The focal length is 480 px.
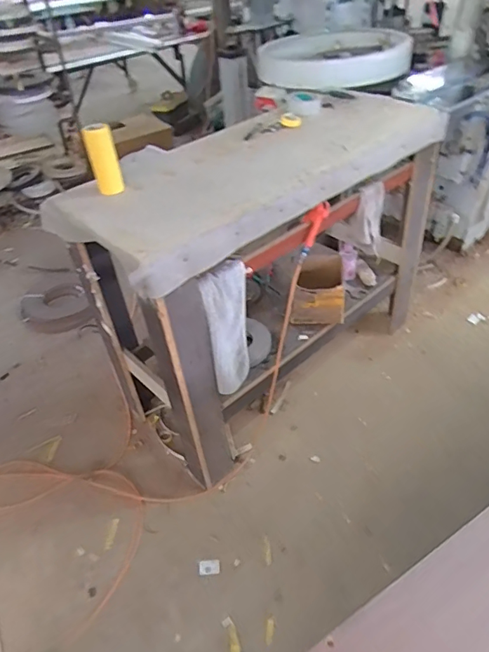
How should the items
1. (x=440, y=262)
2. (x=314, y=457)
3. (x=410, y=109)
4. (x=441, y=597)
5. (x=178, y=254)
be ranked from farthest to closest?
(x=440, y=262), (x=314, y=457), (x=410, y=109), (x=178, y=254), (x=441, y=597)

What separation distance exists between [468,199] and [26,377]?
2133mm

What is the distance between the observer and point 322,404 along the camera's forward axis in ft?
6.338

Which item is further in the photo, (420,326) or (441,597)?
(420,326)

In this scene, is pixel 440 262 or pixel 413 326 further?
pixel 440 262

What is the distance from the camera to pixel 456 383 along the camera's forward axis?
194.1cm

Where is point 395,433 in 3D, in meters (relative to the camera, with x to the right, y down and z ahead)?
(0.566, 0.402, 1.785)

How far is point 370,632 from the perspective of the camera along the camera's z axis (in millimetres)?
608

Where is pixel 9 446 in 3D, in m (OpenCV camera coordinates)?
(-0.896, 0.460, 1.815)

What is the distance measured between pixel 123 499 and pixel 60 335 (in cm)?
98.3

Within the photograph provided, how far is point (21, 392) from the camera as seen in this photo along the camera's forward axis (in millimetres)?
2040

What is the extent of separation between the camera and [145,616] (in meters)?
1.385

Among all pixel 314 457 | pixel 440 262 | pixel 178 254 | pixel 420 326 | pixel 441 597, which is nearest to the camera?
pixel 441 597

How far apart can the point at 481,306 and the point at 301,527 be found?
1434mm

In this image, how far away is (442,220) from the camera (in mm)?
2240

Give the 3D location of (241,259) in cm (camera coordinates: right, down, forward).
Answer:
(-0.8, -17.5, 125.4)

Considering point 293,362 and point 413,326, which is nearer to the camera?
point 293,362

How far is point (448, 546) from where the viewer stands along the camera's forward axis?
704mm

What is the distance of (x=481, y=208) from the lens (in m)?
2.177

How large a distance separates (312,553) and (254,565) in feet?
0.608

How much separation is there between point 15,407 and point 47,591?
803mm

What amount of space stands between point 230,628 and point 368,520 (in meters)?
0.578

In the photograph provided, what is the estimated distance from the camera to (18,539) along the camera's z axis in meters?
1.543
